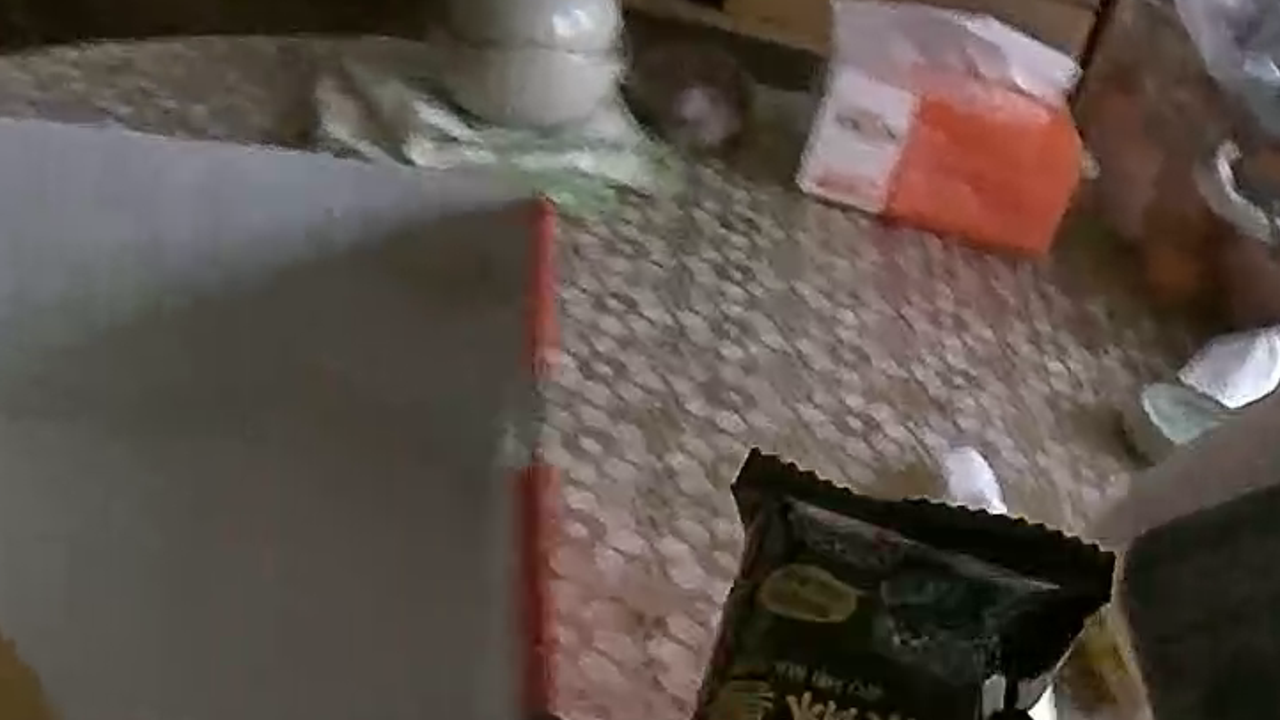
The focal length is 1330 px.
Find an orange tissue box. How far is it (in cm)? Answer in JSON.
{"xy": [940, 114], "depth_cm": 60.9}
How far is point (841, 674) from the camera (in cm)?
15.0
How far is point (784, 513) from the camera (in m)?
0.169
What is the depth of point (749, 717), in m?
0.146
